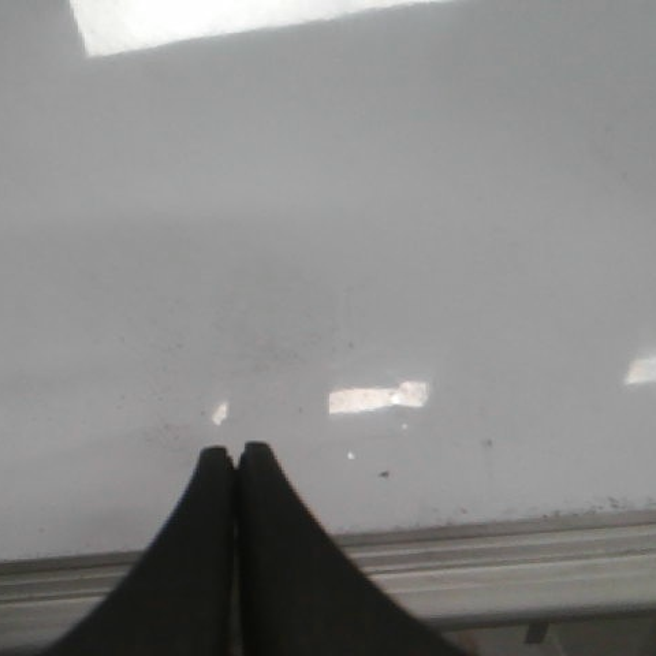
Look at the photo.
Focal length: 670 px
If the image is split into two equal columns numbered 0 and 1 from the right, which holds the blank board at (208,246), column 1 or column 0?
Column 1.

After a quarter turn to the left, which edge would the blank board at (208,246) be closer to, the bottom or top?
Bottom.

